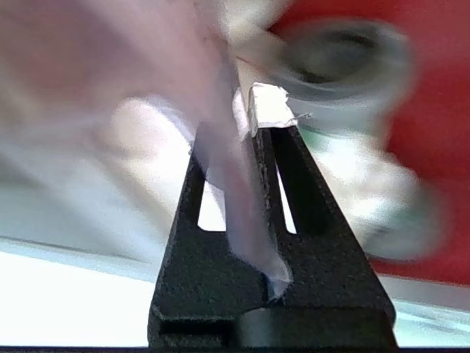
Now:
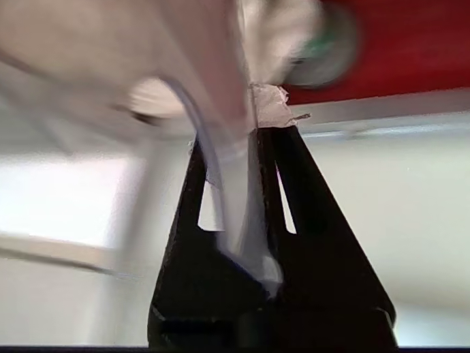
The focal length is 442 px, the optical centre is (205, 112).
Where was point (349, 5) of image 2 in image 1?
[435, 185]
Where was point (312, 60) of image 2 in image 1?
[396, 232]
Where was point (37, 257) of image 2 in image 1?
out of view
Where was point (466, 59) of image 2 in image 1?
out of view
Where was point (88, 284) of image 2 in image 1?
out of view
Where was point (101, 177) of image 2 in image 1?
[115, 306]
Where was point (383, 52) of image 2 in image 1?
out of view
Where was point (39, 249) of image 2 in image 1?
out of view
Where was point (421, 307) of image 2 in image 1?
out of view
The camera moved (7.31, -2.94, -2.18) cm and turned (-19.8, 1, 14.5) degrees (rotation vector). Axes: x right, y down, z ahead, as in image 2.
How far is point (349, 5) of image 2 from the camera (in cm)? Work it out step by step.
Match in image 1: (435, 185)
Lens distortion: small
Without the rotation = (435, 185) rotated by (19.8, -1, -14.5) degrees = (423, -28)
Parallax in x = 423 − 349 = 74 px
Pixels from centre = 423 − 205 = 218 px
Depth = (focal length × move right − pixels from centre × move ahead) / parallax = (442 × 7.31 − 218 × (-2.18)) / 74 = (3231.02 − (-475.24)) / 74 = 3706.26 / 74 = 50.1 cm
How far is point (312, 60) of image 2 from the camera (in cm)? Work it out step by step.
Match in image 1: (396, 232)
Lens distortion: small
Without the rotation = (396, 232) rotated by (19.8, -1, -14.5) degrees = (389, 28)
Parallax in x = 389 − 312 = 77 px
Pixels from centre = 389 − 205 = 184 px
Depth = (focal length × move right − pixels from centre × move ahead) / parallax = (442 × 7.31 − 184 × (-2.18)) / 77 = (3231.02 − (-401.12)) / 77 = 3632.14 / 77 = 47.2 cm
